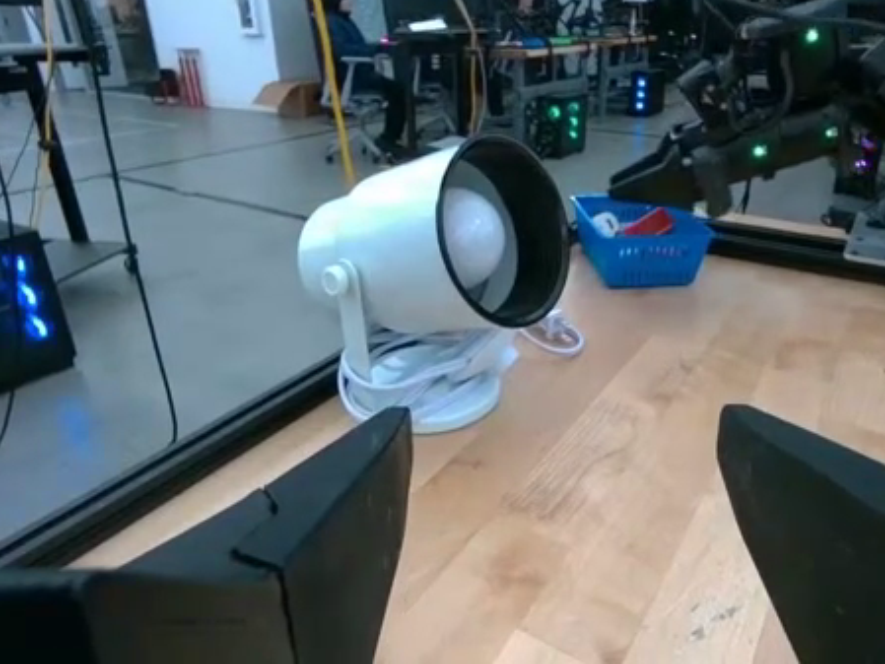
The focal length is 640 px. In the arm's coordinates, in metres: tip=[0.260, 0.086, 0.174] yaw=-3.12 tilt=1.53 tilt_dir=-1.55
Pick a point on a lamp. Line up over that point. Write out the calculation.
Lamp: pixel (430, 251)
Going straight down, the gripper lands: below the picture
Error right in the picture: about -0.047 m
Error up in the picture: about 0.215 m
Picture right, in the arm's axes = (cos(yaw), sin(yaw)) = (cos(-3.12), sin(-3.12)) = (-1.000, -0.022)
Picture up, in the arm's axes = (-sin(yaw), cos(yaw)) = (0.022, -1.000)
Move = error right * picture right + error up * picture up = -0.047 * (-1.000, -0.022) + 0.215 * (0.022, -1.000) = (0.052, -0.214) m
New position = tip + move = (0.260, 0.086) + (0.052, -0.214) = (0.312, -0.128) m
Distance to move = sqrt(0.052^2 + (-0.214)^2) = 0.220 m
Lined up to begin with (within 0.02 m)? 0.220 >= 0.02, so no
